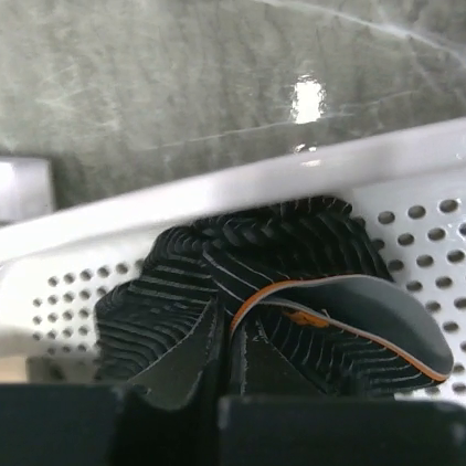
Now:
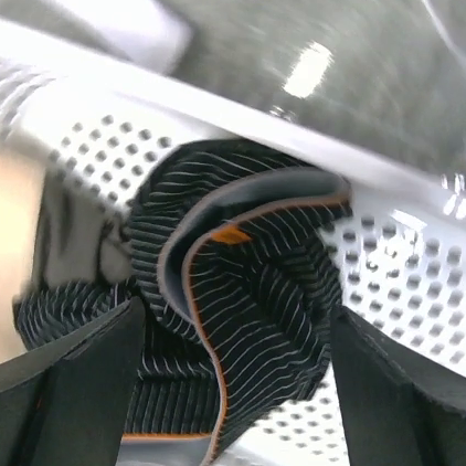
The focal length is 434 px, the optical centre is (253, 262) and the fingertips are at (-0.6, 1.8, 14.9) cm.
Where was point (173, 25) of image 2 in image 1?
[33, 168]
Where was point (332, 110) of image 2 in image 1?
[219, 144]
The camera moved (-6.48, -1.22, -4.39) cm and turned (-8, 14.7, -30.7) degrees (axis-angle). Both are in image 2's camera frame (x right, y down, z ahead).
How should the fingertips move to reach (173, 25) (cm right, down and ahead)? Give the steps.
Same point in image 1: (33, 168)
Lens distortion: small
With the camera's turn undone = (33, 168) rotated by (8, -14.7, 30.7) degrees = (-23, -77)
Parallax in x = -23 − 173 = -196 px
Pixels from centre = -23 − 253 = -276 px
Depth = (focal length × move right − pixels from centre × move ahead) / parallax = (434 × (-6.48) − (-276) × (-4.39)) / (-196) = (-2812.32 − 1211.64) / (-196) = -4023.96 / (-196) = 20.5 cm
Right of the camera = (x − centre x) × depth / focal length = (173 − 253) × 20.5 / 434 = -3.8 cm
Down from the camera = (y − centre y) × depth / focal length = (25 − 262) × 20.5 / 434 = -11.2 cm
From the fingertips = (right, down, depth) − fingertips = (-3.8, -11.2, 20.5) − (-0.6, 1.8, 14.9) = (-3.2, -13.0, 5.6) cm
Would closing now pinch that exact spot? no
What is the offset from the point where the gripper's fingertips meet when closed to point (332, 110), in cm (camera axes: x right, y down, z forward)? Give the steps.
Same point in image 1: (219, 144)
Lens distortion: small
With the camera's turn undone = (219, 144) rotated by (8, -14.7, 30.7) degrees = (193, 41)
Parallax in x = 193 − 332 = -139 px
Pixels from centre = 193 − 253 = -60 px
Depth = (focal length × move right − pixels from centre × move ahead) / parallax = (434 × (-6.48) − (-60) × (-4.39)) / (-139) = (-2812.32 − 263.4) / (-139) = -3075.72 / (-139) = 22.1 cm
Right of the camera = (x − centre x) × depth / focal length = (332 − 253) × 22.1 / 434 = 4.0 cm
Down from the camera = (y − centre y) × depth / focal length = (110 − 262) × 22.1 / 434 = -7.7 cm
From the fingertips = (right, down, depth) − fingertips = (4.0, -7.7, 22.1) − (-0.6, 1.8, 14.9) = (4.6, -9.5, 7.2) cm
Would closing now pinch that exact spot? no
